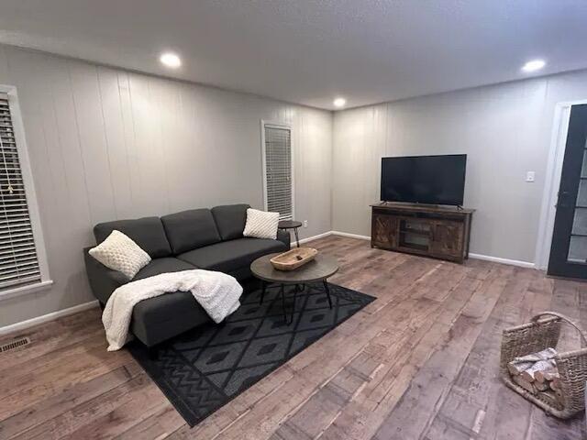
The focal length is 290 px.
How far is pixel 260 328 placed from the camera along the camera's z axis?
257 cm

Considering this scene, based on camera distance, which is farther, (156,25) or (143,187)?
(143,187)

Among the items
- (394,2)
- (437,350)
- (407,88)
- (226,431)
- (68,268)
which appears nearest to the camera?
(226,431)

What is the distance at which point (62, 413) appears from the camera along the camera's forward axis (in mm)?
1720

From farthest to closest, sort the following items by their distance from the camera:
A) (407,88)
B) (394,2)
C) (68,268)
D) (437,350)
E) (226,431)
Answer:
(407,88)
(68,268)
(437,350)
(394,2)
(226,431)

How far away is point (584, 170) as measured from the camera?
3.37 metres

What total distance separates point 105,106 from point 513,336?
4.00m

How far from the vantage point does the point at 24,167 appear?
256cm

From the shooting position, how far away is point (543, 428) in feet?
5.16

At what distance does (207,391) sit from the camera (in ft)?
6.08

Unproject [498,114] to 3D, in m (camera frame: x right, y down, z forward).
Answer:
(2.72, -1.40, 3.88)

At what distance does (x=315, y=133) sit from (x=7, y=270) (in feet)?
14.7

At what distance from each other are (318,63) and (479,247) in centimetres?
340

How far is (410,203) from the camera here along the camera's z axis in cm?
472

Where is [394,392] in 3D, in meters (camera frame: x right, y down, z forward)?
(0.63, 1.08, 1.82)

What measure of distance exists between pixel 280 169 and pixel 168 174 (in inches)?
73.2

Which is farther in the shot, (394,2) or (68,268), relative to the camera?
(68,268)

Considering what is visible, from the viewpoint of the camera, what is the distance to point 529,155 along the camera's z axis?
3.72 metres

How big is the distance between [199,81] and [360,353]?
340 centimetres

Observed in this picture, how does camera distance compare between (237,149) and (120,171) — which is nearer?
(120,171)

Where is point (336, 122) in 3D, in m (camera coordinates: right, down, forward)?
(0.82, -1.87, 5.60)

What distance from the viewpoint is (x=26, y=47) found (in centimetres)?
248

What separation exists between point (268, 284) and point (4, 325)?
242 cm
